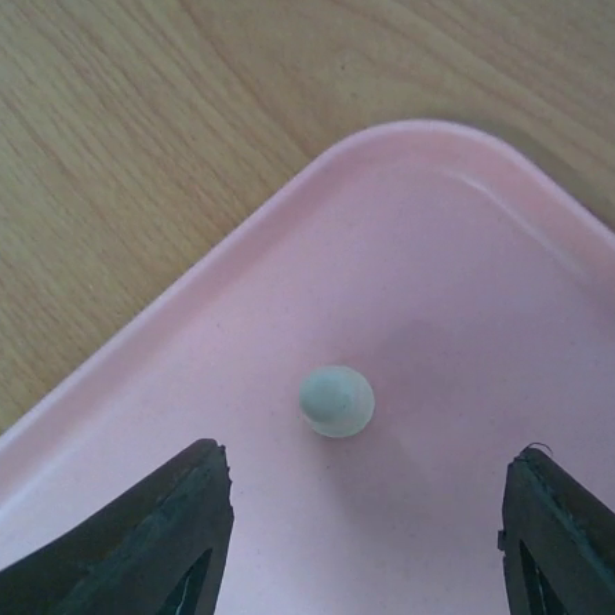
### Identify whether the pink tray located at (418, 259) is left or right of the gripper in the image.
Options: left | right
right

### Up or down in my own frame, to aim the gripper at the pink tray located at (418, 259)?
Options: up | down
up

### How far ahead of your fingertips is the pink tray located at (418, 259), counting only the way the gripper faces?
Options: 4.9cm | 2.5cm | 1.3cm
4.9cm

